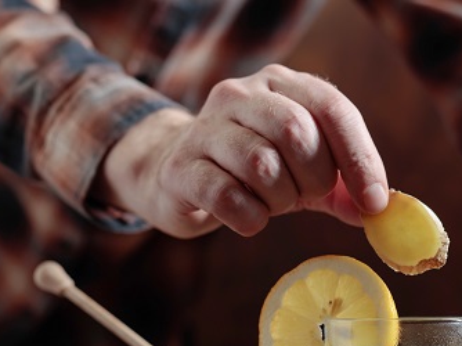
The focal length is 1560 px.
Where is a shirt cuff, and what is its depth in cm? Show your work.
Position in the image: (91, 139)
Edge pixels: (74, 208), (111, 68)
Size in the image = √((111 - 74)² + (208 - 68)²) = 145 px
Real size ≈ 8.6 cm
Distance = focal length · real size / size in the image = 1560 · 8.6 / 145 = 92.5 cm
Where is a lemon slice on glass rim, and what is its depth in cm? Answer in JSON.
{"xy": [310, 319], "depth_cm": 73.2}
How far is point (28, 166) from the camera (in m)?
1.01
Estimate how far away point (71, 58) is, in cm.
98.2
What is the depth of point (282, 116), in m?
0.71
